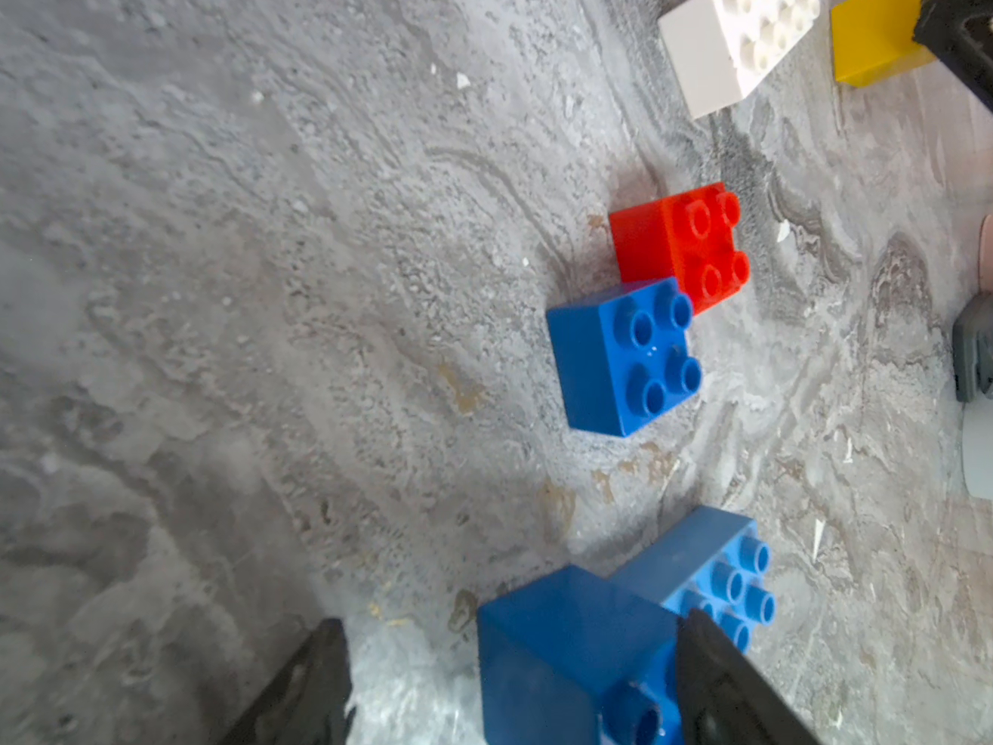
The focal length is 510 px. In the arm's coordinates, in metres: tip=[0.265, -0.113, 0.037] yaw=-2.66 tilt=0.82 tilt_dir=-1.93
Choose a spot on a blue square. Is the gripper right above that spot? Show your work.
Blue square: at (556, 674)
Going straight down, the gripper lands at: (449, 591)
Gap right in the image ≈ 0.008 m
Gap up in the image ≈ -0.009 m
Image right, in the arm's axes = (cos(yaw), sin(yaw)) = (cos(-2.66), sin(-2.66)) = (-0.886, -0.463)
Image up, in the arm's axes = (-sin(yaw), cos(yaw)) = (0.463, -0.886)
Move = gap right * image right + gap up * image up = 0.008 * (-0.886, -0.463) + (-0.009) * (0.463, -0.886) = (-0.011, 0.004) m
Target = tip + move = (0.265, -0.113) + (-0.011, 0.004) = (0.254, -0.109) m
Distance to move = sqrt((-0.011)^2 + 0.004^2) = 0.012 m
Lined up (within 0.02 m)? 0.012 < 0.02, so yes
